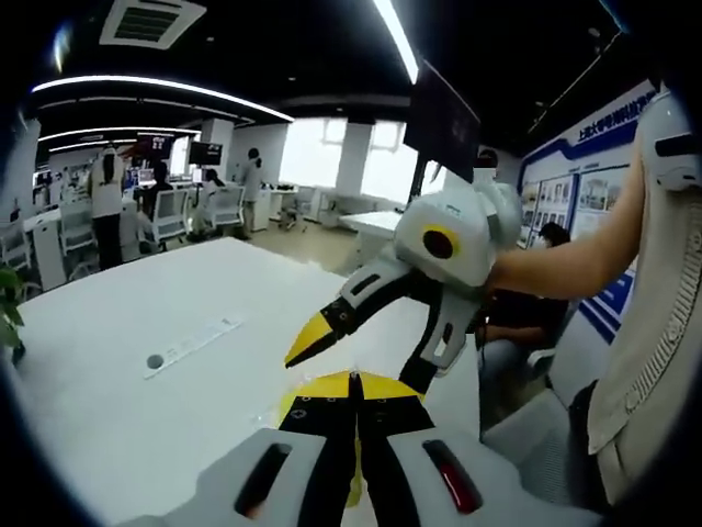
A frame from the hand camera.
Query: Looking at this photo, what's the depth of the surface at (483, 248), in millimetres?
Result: 127 millimetres
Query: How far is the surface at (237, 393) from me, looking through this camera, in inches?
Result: 12.6 inches
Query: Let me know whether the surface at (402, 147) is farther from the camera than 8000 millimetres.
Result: no
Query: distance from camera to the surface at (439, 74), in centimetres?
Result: 64.2 centimetres
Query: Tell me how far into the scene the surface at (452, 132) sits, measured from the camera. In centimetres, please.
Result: 80.3 centimetres
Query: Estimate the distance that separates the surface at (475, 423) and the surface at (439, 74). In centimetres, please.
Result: 110.5 centimetres
